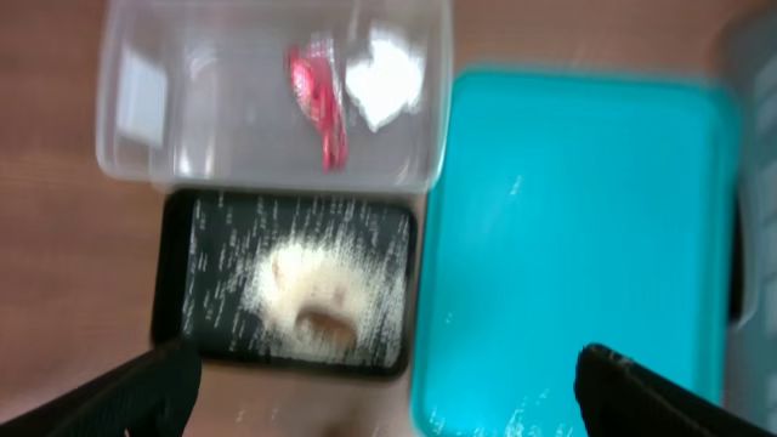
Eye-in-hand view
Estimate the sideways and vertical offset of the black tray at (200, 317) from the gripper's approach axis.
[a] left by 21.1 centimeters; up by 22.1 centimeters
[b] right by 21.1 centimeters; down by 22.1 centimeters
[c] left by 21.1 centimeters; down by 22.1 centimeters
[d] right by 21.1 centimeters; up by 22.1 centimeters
c

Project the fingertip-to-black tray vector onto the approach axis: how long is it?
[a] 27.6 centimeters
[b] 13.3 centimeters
a

